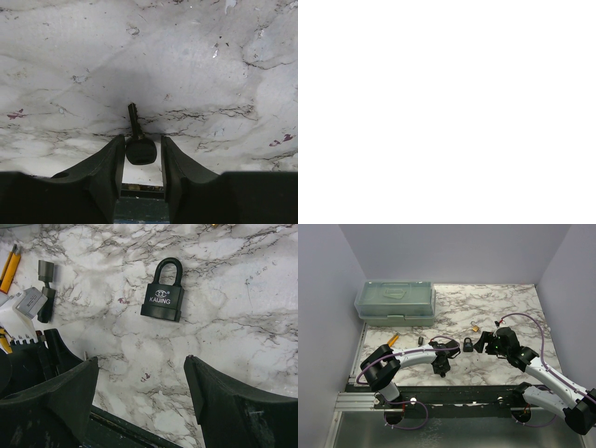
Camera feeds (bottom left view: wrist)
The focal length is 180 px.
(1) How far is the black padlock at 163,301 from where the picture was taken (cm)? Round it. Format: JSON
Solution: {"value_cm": 25}
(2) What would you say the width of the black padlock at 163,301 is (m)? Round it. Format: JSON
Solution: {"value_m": 0.05}
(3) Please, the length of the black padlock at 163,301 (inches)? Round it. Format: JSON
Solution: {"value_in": 3}
